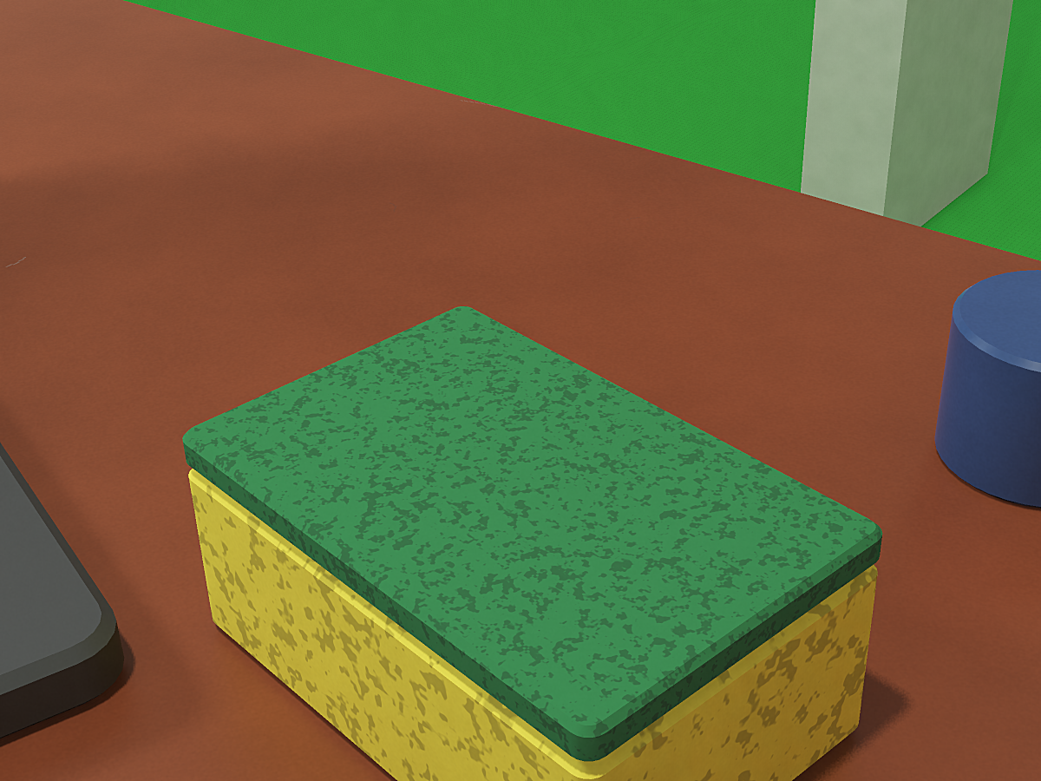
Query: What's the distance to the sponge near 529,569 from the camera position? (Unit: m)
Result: I'd say 0.214 meters.
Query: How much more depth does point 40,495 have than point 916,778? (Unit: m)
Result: Point 40,495 is farther by 0.066 meters.
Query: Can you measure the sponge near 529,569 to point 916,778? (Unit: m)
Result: Around 0.069 meters.
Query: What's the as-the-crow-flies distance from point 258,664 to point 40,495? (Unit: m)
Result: I'd say 0.069 meters.
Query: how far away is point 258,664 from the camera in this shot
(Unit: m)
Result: Close to 0.257 meters.
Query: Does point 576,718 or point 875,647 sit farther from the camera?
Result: That's point 875,647.
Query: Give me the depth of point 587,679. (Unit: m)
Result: It's 0.195 meters away.
